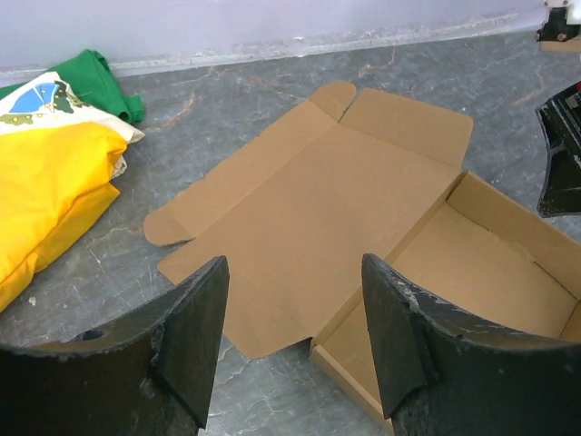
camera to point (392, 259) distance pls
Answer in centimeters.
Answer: 38.6
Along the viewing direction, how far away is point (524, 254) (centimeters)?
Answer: 41.1
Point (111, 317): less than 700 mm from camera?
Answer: yes
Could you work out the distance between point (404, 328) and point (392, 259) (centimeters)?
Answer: 30.7
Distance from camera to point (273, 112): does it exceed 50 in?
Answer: no
